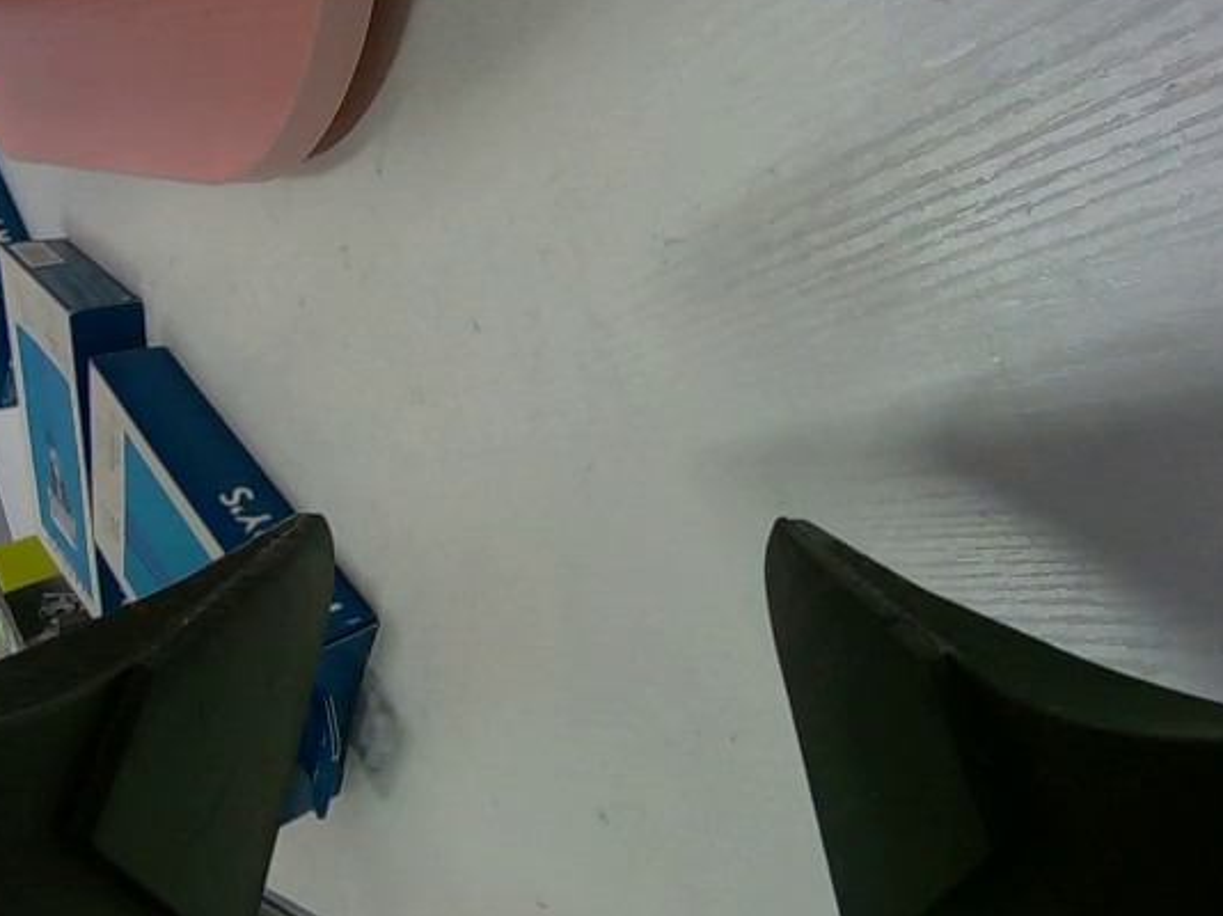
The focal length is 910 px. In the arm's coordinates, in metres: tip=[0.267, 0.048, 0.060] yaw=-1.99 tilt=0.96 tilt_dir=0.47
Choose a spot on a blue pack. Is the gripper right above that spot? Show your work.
Blue pack: pixel (179, 493)
Going straight down, the gripper lands at: (745, 435)
Error right in the picture ≈ -0.234 m
Error up in the picture ≈ -0.081 m
Picture right, in the arm's axes = (cos(yaw), sin(yaw)) = (cos(-1.99), sin(-1.99)) = (-0.407, -0.913)
Picture up, in the arm's axes = (-sin(yaw), cos(yaw)) = (0.913, -0.407)
Move = error right × picture right + error up × picture up = -0.234 × (-0.407, -0.913) + (-0.081) × (0.913, -0.407) = (0.021, 0.247) m
Goal = tip + move = (0.267, 0.048) + (0.021, 0.247) = (0.288, 0.295) m
Length of the move = √(0.021² + 0.247²) = 0.248 m
Lined up (within 0.02 m)? 0.248 ≥ 0.02, so no
